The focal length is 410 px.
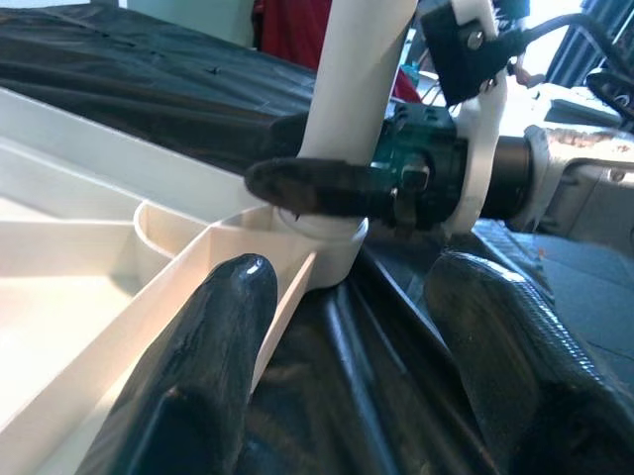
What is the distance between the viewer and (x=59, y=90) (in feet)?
1.21

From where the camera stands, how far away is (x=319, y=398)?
17.8 centimetres

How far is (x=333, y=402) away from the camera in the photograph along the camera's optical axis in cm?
17.7

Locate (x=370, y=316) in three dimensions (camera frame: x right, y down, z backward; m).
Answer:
(0.029, 0.044, -0.228)

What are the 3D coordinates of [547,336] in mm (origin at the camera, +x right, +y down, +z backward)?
(36, 16, -64)

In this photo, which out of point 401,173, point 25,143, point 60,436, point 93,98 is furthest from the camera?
point 93,98

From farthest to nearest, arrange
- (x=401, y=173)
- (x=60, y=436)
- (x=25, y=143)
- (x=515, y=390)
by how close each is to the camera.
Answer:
1. (x=25, y=143)
2. (x=401, y=173)
3. (x=60, y=436)
4. (x=515, y=390)

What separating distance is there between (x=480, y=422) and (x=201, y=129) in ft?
1.17

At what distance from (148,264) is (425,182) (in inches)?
5.18

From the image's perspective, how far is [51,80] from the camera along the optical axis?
0.39m

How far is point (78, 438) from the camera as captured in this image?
0.13 meters

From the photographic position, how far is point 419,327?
0.22 meters

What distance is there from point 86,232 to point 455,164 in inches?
6.69

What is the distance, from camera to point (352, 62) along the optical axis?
170 millimetres

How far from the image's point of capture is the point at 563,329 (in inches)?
2.60

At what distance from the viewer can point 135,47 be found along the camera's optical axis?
568 mm

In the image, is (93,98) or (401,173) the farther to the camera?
(93,98)

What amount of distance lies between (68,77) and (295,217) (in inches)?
13.55

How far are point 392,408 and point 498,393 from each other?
0.12 m

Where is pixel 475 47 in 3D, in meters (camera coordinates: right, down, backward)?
(0.058, -0.072, -0.150)

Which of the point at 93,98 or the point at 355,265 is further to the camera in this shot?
the point at 93,98

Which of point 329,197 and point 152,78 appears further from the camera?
point 152,78

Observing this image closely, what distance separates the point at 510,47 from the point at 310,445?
0.17 metres
